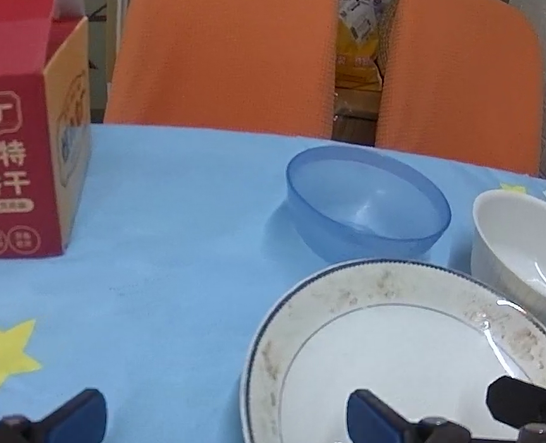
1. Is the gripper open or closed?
It looks open
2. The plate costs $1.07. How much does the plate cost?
The plate costs $1.07.
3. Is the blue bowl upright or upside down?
Upright
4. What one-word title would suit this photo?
Tableware
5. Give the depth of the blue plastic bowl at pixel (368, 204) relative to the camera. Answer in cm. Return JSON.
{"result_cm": 31.9}
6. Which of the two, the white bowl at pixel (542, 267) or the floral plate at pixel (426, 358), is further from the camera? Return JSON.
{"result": "white bowl"}
